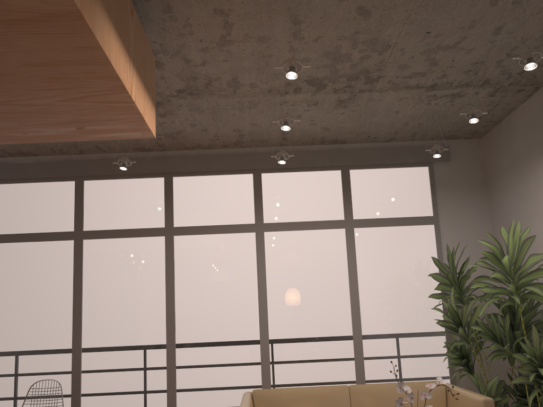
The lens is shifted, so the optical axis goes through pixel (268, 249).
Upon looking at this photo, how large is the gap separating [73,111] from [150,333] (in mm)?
2993

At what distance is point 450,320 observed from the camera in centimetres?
453

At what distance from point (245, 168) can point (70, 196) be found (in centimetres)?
202

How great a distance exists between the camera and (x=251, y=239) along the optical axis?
17.3ft

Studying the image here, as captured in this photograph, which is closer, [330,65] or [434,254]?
[330,65]

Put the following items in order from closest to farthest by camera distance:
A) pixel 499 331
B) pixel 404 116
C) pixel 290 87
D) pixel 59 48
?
pixel 59 48
pixel 499 331
pixel 290 87
pixel 404 116

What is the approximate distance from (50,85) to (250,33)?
1.51 meters

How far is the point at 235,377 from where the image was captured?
505 cm

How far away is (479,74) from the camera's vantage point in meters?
4.01

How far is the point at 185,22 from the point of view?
3.14 m

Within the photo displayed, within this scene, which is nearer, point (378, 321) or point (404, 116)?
point (404, 116)

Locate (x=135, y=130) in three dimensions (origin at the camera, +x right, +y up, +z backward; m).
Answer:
(-0.84, 0.75, -2.95)

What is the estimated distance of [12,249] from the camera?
5.24 metres

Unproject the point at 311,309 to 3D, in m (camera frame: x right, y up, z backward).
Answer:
(0.47, -0.67, -5.17)

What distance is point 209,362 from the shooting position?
16.6ft

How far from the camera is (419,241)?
5294 mm

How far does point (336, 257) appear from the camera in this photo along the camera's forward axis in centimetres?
526

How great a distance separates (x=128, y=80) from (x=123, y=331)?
330 centimetres

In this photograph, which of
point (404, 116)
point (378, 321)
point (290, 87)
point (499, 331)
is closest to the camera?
point (499, 331)

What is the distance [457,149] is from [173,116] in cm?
328

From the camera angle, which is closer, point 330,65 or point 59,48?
point 59,48

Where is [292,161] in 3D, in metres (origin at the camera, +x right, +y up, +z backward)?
(0.29, 1.00, -5.38)

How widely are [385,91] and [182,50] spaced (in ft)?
6.12
